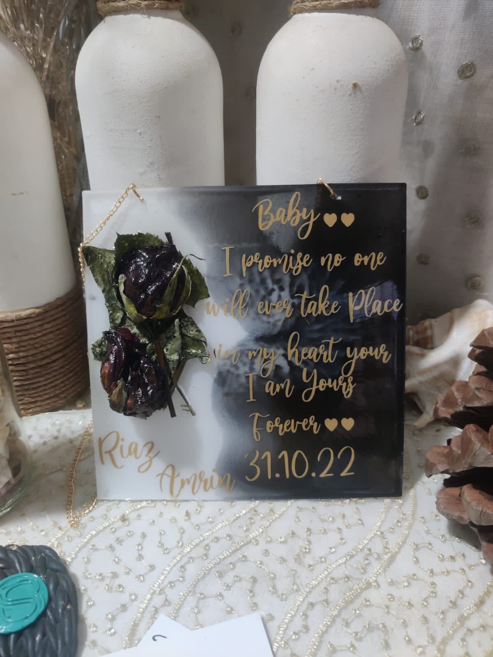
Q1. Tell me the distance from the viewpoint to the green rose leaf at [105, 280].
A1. Maybe 34.1 centimeters.

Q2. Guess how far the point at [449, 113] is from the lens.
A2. It's 39.0 centimeters away.

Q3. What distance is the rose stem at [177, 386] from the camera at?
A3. The rose stem at [177, 386] sits about 34.9 centimeters away.

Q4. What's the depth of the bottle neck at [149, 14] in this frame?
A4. It's about 33.8 centimeters away.

